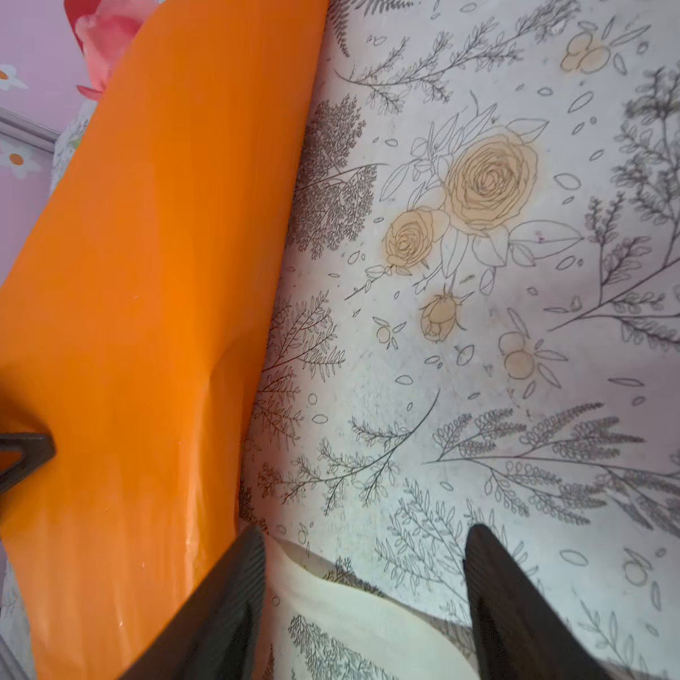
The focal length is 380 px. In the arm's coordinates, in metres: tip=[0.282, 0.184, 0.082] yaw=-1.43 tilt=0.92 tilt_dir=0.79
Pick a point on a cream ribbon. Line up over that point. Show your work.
Cream ribbon: pixel (357, 624)
Where the gripper would land: (472, 502)
Offset right in the image ≈ -0.058 m
Offset up in the image ≈ -0.055 m
Image right, in the arm's axes = (cos(yaw), sin(yaw)) = (cos(-1.43), sin(-1.43)) = (0.140, -0.990)
Image up, in the arm's axes = (-sin(yaw), cos(yaw)) = (0.990, 0.140)
Move = offset right × image right + offset up × image up = -0.058 × (0.140, -0.990) + (-0.055) × (0.990, 0.140) = (-0.063, 0.050) m
New position = tip + move = (0.282, 0.184) + (-0.063, 0.050) = (0.219, 0.234) m
Length of the move = √((-0.063)² + 0.050²) = 0.080 m
Lined up already (within 0.02 m)? 0.080 ≥ 0.02, so no
